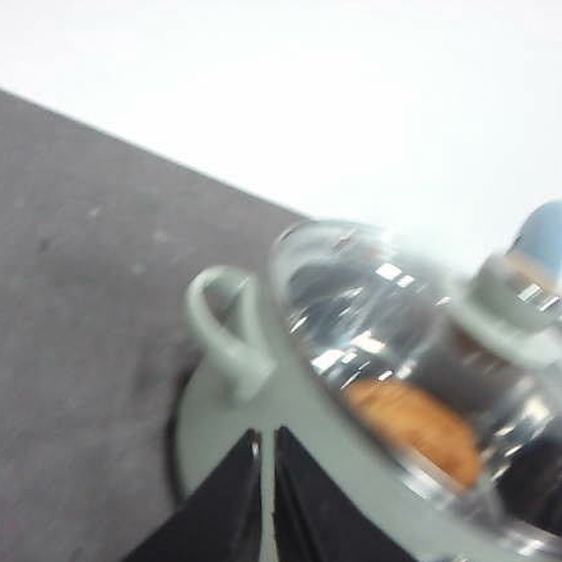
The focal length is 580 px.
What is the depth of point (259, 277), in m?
0.308
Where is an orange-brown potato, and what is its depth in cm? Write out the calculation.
Location: (417, 427)
Edges: (353, 383), (482, 468)
Size in pixels = √((482 - 353)² + (468 - 383)²) = 154 px
Actual size ≈ 8.6 cm
Distance from the camera = focal length · actual size / size in pixels = 580 · 8.6 / 154 = 32.4 cm
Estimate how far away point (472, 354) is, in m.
0.310
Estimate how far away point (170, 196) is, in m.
0.652
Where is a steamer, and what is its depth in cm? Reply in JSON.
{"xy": [232, 384], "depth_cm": 28.1}
